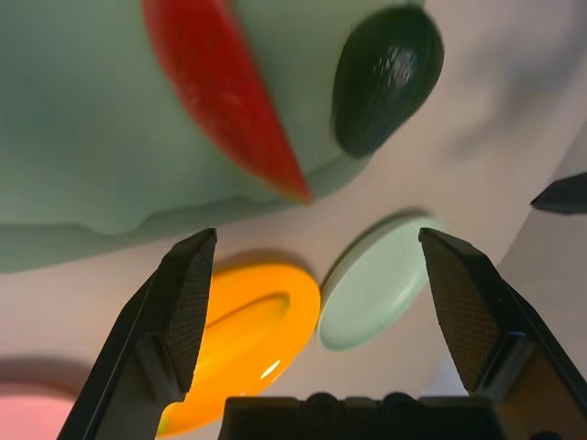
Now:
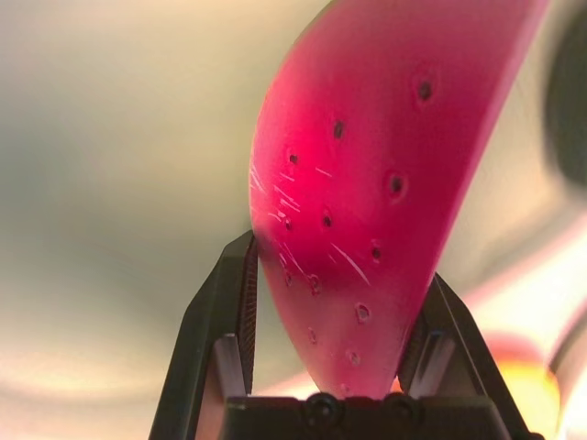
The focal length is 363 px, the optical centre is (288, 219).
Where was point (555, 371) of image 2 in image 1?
[323, 294]
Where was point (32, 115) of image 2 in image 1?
out of view
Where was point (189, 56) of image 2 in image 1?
out of view
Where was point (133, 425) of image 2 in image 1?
out of view
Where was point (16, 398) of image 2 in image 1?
out of view
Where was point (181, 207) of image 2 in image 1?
[65, 86]
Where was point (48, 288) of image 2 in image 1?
out of view
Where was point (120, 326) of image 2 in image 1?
out of view
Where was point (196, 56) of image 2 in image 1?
out of view
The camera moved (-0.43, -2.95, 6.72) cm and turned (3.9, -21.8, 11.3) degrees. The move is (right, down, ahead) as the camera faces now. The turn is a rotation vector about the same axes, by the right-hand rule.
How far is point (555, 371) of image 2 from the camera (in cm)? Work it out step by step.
Same point in image 1: (323, 294)
Lens distortion: small
Corrected for the turn = (323, 294) rotated by (-3.9, 21.8, -11.3) degrees = (496, 307)
Parallax in y = 307 - 371 = -64 px
Pixels from centre = 307 - 219 = 88 px
Depth = (focal length * move down - pixels from centre * move ahead) / parallax = (363 * (-2.95) - 88 * 6.72) / (-64) = (-1070.85 - 591.36) / (-64) = -1662.21 / (-64) = 26.0 cm
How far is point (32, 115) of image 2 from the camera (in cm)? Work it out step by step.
Same point in image 1: out of view, so can't triangulate
Estimated depth: about 10.2 cm
